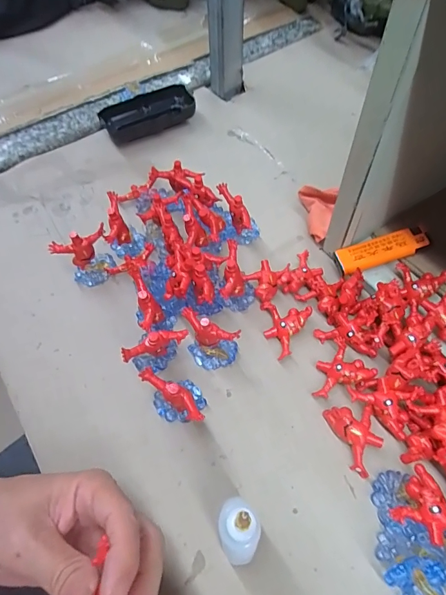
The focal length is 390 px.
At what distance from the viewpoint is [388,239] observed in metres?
0.340

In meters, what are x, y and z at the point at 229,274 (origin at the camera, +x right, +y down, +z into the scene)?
(0.005, -0.018, 0.314)

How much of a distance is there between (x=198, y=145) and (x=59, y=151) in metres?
0.162

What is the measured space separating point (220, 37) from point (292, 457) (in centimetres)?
44.3

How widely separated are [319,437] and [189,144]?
34.1 centimetres

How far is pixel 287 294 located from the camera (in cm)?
35.0

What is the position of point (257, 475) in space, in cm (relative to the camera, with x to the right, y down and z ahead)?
(2.4, 12.5, 27.6)

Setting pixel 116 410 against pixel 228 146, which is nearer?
pixel 116 410

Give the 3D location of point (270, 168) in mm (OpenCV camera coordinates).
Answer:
(52, -142, 431)

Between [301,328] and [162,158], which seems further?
[162,158]

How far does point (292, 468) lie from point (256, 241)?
0.667ft

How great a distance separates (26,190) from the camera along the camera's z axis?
1.396 feet

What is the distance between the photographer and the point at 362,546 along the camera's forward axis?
0.822 ft

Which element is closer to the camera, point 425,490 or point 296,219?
point 425,490

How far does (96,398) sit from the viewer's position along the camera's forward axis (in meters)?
0.304

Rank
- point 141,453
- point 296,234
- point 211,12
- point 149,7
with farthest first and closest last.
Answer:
point 149,7, point 211,12, point 296,234, point 141,453

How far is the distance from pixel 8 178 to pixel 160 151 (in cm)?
16.9

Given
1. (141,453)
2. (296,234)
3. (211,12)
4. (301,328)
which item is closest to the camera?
(141,453)

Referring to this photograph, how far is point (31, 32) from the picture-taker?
0.579 meters

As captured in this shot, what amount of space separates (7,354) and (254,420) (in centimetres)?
21.1

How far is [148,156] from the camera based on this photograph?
1.462 ft

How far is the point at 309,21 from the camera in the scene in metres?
0.581

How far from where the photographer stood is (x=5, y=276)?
37.2 centimetres
